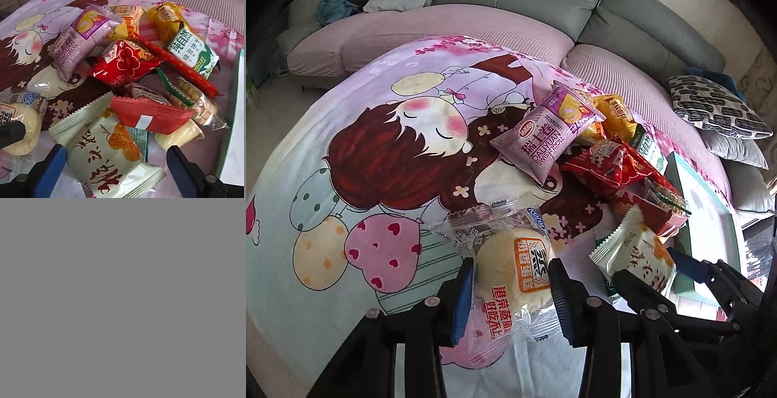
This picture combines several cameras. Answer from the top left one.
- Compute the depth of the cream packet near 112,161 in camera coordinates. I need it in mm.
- 99 millimeters
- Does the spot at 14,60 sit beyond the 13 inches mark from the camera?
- no
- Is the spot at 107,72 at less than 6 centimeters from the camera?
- no
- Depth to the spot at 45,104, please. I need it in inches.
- 7 inches
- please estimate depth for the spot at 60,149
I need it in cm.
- 10 centimeters
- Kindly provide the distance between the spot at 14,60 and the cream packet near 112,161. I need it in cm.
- 24 centimeters
